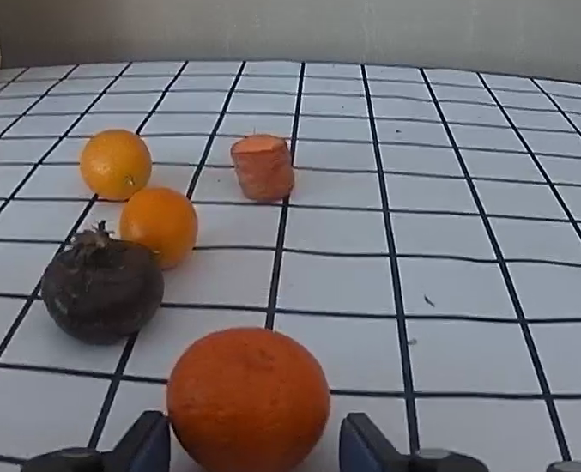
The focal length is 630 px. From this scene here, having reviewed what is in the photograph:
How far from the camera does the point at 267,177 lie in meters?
0.296

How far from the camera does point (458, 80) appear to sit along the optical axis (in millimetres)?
475

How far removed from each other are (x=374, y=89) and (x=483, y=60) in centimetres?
13.8

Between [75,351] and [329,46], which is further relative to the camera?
[329,46]

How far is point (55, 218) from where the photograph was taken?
28.8 cm

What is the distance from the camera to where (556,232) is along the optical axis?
0.283 metres

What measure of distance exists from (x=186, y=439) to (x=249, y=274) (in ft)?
0.386

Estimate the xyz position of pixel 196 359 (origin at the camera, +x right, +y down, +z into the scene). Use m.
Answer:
(-0.021, 0.028, 0.143)

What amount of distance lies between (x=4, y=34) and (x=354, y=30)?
0.316 meters

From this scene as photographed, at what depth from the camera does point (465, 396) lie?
195mm

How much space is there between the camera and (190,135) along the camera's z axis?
373 millimetres

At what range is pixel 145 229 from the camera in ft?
0.783

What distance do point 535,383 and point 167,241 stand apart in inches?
5.64

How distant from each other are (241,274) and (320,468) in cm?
9.9

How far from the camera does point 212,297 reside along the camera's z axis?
23.7cm

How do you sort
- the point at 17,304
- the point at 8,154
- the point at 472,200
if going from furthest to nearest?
the point at 8,154 → the point at 472,200 → the point at 17,304

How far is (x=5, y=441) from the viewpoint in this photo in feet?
0.565

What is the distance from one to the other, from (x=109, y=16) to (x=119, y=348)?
0.399 meters

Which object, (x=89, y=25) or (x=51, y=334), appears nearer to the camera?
(x=51, y=334)

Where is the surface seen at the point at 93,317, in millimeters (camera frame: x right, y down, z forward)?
(-65, 27, 203)

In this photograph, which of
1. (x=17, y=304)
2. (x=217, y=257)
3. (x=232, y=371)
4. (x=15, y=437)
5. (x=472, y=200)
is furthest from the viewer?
(x=472, y=200)

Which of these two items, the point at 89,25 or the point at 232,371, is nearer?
the point at 232,371

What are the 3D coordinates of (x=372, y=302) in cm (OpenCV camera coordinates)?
(3.0, 2.4, 23.6)
